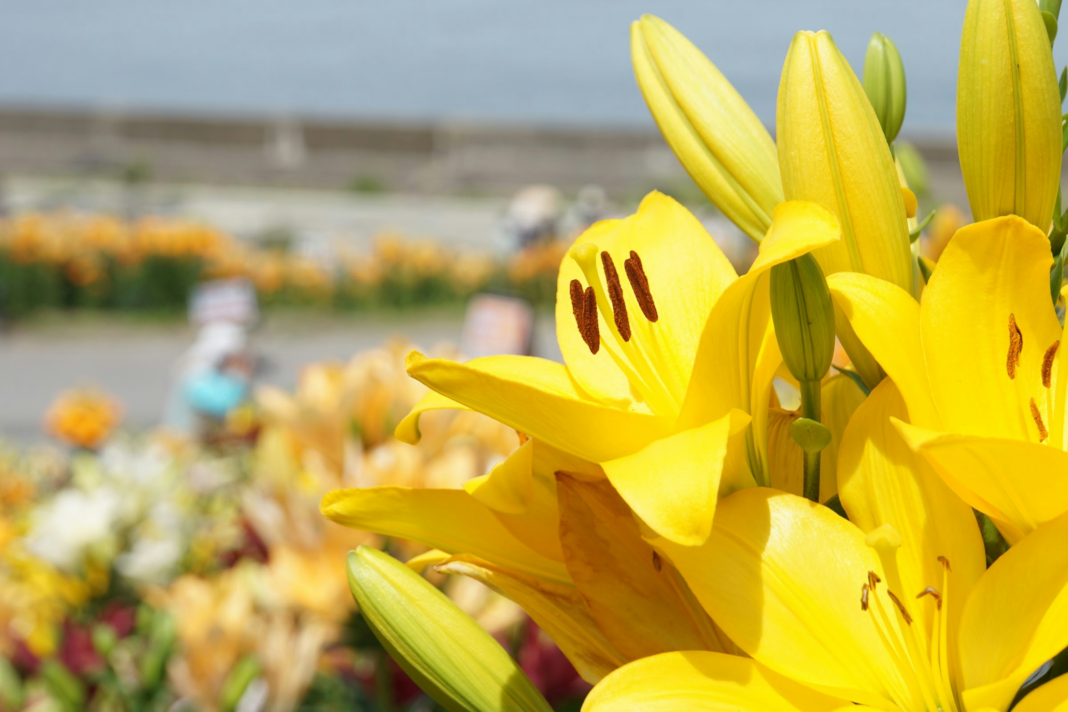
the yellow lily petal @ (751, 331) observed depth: 17.3 inches.
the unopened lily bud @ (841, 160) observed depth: 17.3 inches.
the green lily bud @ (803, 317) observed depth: 16.7 inches.
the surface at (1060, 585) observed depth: 15.7 inches.
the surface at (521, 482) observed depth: 17.5 inches.
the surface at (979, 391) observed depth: 16.9 inches.
